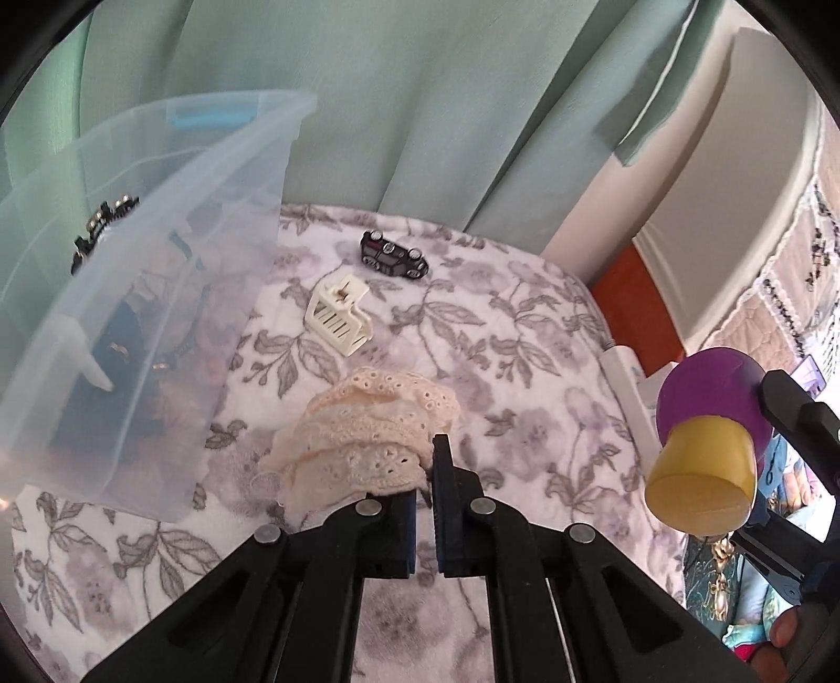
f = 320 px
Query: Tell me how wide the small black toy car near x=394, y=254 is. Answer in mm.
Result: about 32 millimeters
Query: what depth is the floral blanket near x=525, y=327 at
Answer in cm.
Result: about 32.1 centimeters
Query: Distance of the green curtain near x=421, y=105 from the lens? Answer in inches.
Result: about 8.9 inches
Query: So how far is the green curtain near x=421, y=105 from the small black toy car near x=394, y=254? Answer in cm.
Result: about 14.9 centimeters
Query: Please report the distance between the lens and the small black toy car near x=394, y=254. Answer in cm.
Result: about 28.8 centimeters
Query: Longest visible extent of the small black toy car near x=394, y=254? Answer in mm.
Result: about 71 millimeters
